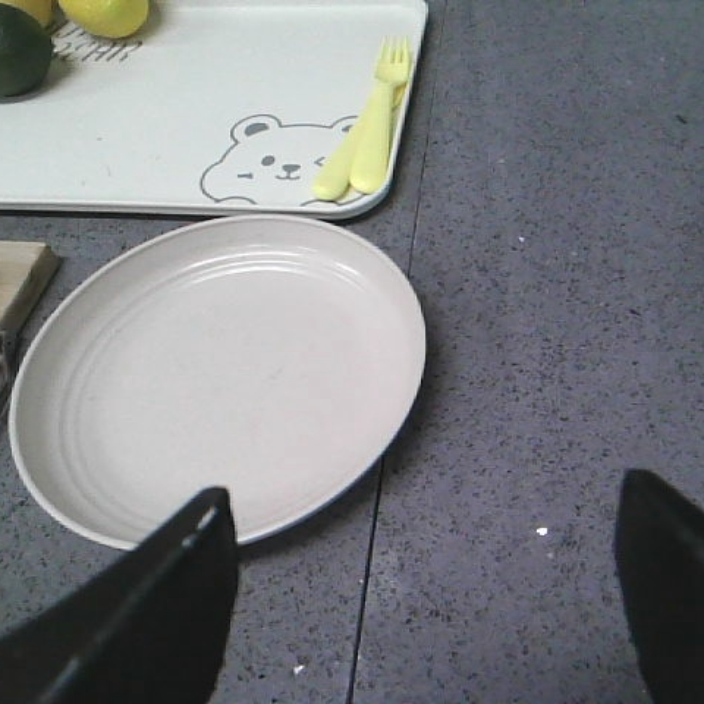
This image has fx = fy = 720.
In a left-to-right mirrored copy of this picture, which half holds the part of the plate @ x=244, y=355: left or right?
right
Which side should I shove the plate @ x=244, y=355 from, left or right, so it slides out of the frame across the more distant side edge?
left
